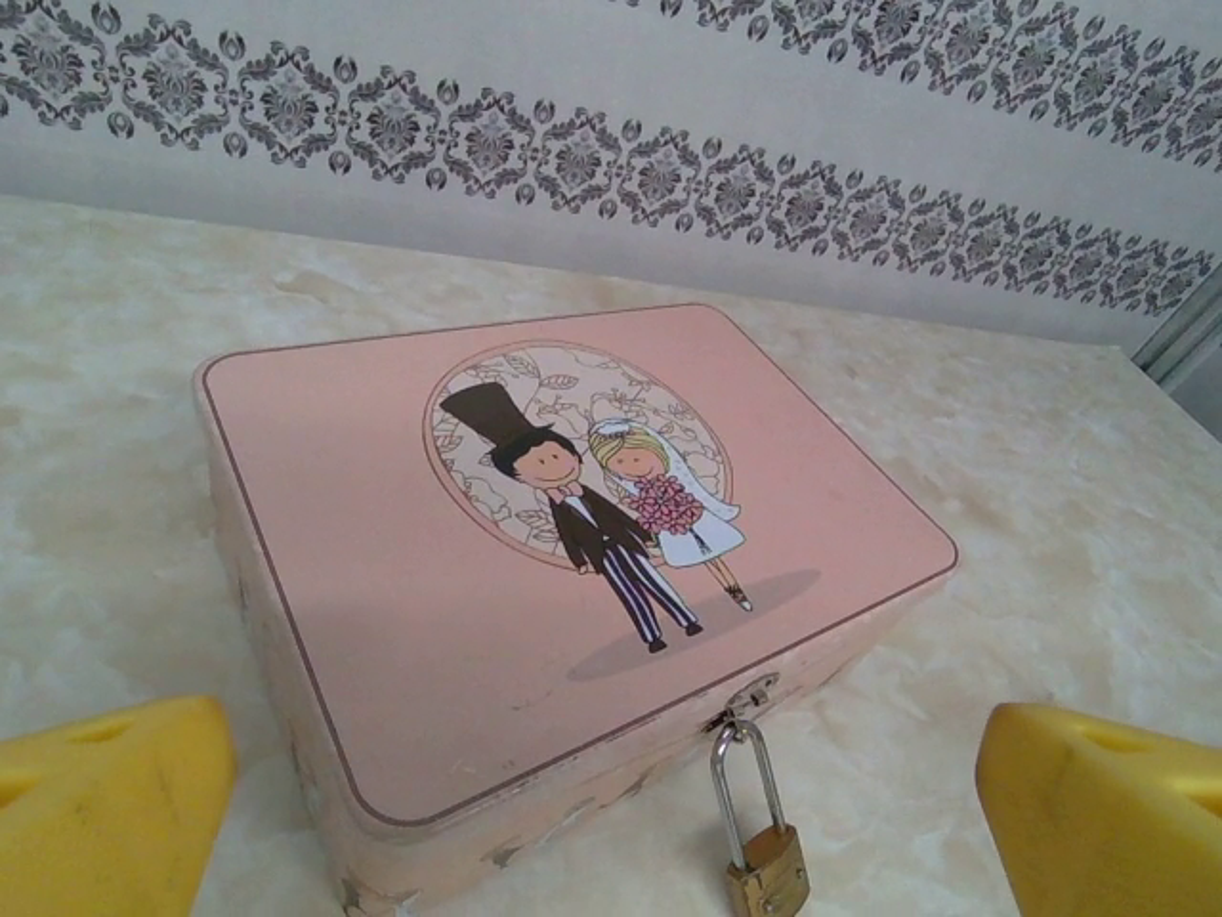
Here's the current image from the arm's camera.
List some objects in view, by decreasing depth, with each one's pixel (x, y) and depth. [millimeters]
brass padlock: [766, 875], 248 mm
pink metal box: [491, 583], 224 mm

